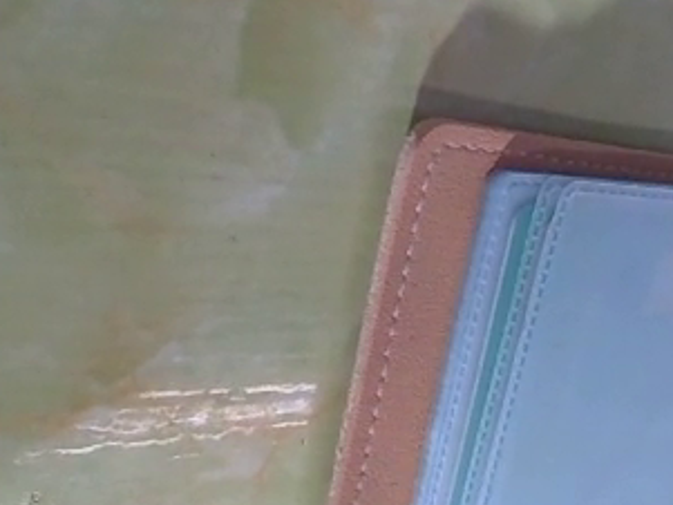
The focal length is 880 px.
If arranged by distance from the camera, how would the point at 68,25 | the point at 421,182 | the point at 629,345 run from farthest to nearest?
the point at 629,345, the point at 421,182, the point at 68,25

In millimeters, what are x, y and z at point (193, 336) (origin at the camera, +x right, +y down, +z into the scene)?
(-18, 11, 111)

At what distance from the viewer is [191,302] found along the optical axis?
4.31 inches

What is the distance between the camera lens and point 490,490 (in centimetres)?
13.3

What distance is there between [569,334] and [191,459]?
5.7 cm

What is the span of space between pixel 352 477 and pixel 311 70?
0.194ft

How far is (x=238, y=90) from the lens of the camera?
0.10 metres

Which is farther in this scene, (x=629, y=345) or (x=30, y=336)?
(x=629, y=345)

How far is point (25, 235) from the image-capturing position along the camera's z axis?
98 millimetres

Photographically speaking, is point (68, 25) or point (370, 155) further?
point (370, 155)

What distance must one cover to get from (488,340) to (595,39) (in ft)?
0.15

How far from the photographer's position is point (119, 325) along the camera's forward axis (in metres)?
0.11

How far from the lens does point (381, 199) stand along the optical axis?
0.387ft

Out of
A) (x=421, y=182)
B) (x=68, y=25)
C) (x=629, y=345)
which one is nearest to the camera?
(x=68, y=25)

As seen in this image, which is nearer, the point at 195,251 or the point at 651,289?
the point at 195,251

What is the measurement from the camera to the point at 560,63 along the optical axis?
12.6 centimetres

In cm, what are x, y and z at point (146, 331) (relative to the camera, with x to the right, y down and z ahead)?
(-2.3, 1.0, 10.8)

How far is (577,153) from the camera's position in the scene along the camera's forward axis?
128mm

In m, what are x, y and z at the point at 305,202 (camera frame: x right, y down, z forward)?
(-0.004, -0.006, 0.113)

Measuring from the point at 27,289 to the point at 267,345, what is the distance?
0.03 metres

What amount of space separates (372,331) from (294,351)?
1.1cm

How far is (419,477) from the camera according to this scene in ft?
0.42
